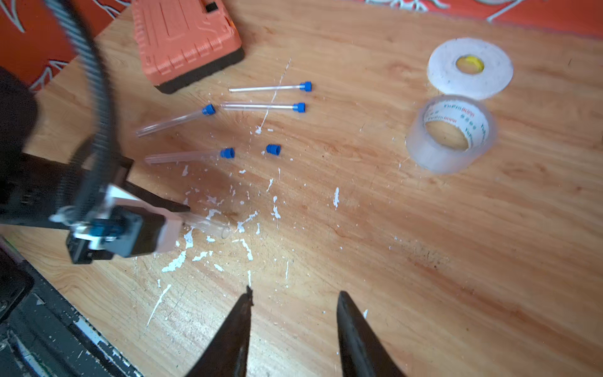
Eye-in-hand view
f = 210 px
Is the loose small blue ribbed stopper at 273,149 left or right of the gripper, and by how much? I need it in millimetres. 37 mm left or so.
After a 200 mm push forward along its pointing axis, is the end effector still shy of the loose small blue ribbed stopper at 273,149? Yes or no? yes
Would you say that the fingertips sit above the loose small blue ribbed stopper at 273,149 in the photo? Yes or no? No.
